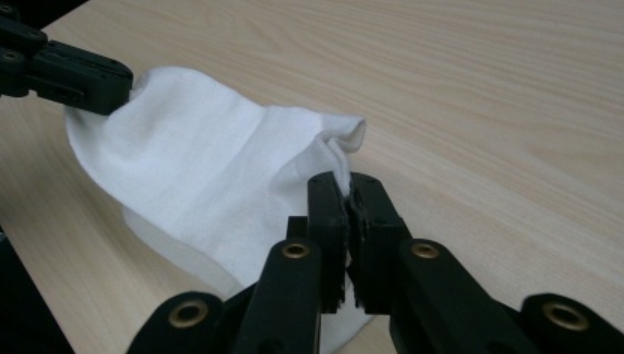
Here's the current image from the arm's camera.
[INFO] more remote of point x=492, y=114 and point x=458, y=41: point x=458, y=41
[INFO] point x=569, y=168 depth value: 17.9 cm
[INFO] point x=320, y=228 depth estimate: 7.7 cm
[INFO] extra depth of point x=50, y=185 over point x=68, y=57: 7.5 cm
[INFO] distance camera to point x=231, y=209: 12.9 cm
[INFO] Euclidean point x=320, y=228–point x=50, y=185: 25.3 cm
